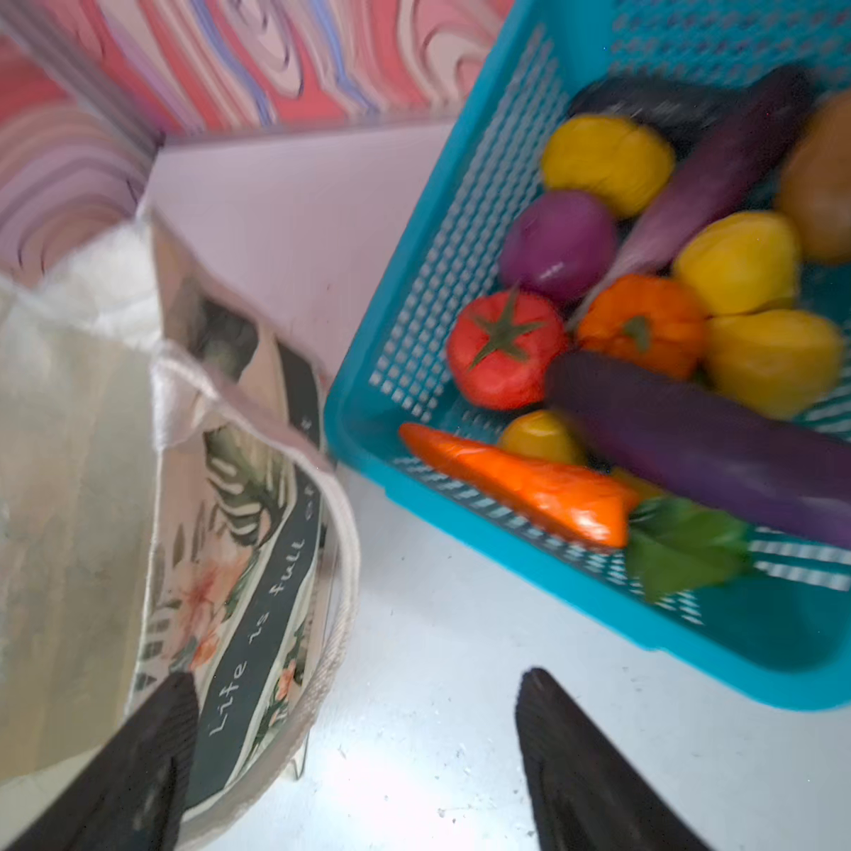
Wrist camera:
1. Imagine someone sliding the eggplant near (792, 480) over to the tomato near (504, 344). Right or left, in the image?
left
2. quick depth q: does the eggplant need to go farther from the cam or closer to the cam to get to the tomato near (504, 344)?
farther
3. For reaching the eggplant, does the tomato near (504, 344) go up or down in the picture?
down
